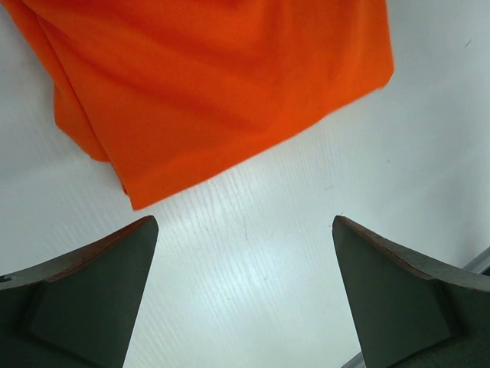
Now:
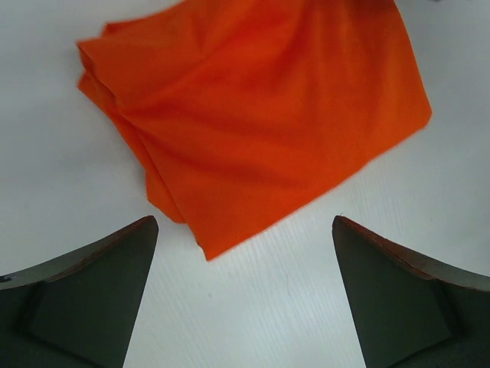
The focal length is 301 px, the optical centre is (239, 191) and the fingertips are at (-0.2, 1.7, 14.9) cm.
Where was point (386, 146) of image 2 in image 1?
[348, 97]
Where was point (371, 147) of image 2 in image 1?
[334, 96]
